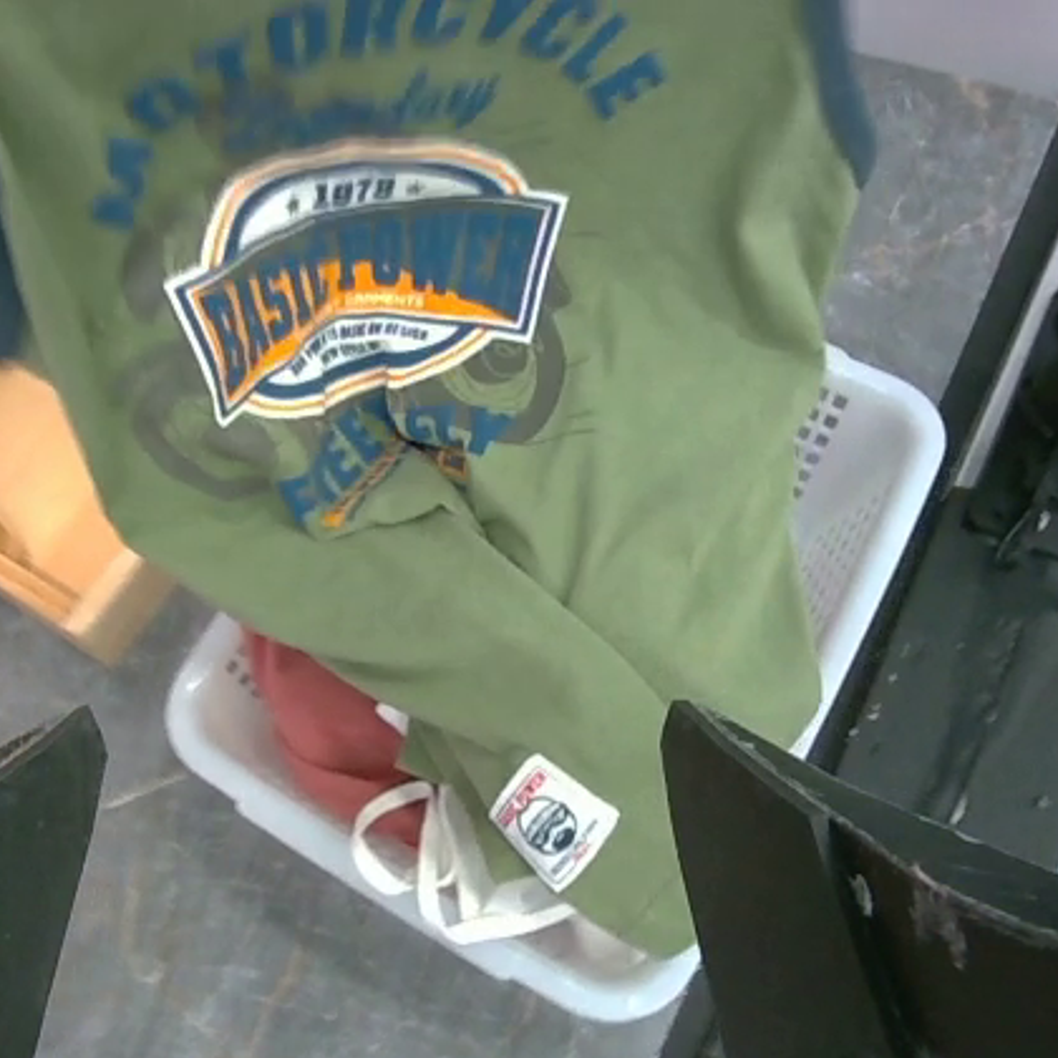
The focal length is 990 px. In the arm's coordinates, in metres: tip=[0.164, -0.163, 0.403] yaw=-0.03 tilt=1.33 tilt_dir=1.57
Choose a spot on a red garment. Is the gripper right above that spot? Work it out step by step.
Red garment: at (338, 746)
Going straight down, the gripper lands at: (493, 953)
Offset right in the image ≈ -0.068 m
Offset up in the image ≈ 0.094 m
Image right, in the arm's axes = (cos(yaw), sin(yaw)) = (cos(-0.03), sin(-0.03)) = (1.000, -0.030)
Image up, in the arm's axes = (-sin(yaw), cos(yaw)) = (0.030, 1.000)
Move = offset right × image right + offset up × image up = -0.068 × (1.000, -0.030) + 0.094 × (0.030, 1.000) = (-0.065, 0.096) m
Goal = tip + move = (0.164, -0.163) + (-0.065, 0.096) = (0.099, -0.067) m
Distance to move = √((-0.065)² + 0.096²) = 0.116 m
Lined up (within 0.02 m)? 0.116 ≥ 0.02, so no
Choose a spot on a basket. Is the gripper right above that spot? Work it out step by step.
Basket: at (870, 444)
Going straight down, the gripper lands at: (493, 953)
Offset right in the image ≈ 0.207 m
Offset up in the image ≈ 0.246 m
Image right, in the arm's axes = (cos(yaw), sin(yaw)) = (cos(-0.03), sin(-0.03)) = (1.000, -0.030)
Image up, in the arm's axes = (-sin(yaw), cos(yaw)) = (0.030, 1.000)
Move = offset right × image right + offset up × image up = 0.207 × (1.000, -0.030) + 0.246 × (0.030, 1.000) = (0.214, 0.240) m
Goal = tip + move = (0.164, -0.163) + (0.214, 0.240) = (0.378, 0.077) m
Distance to move = √(0.214² + 0.240²) = 0.322 m
Lined up (within 0.02 m)? 0.322 ≥ 0.02, so no
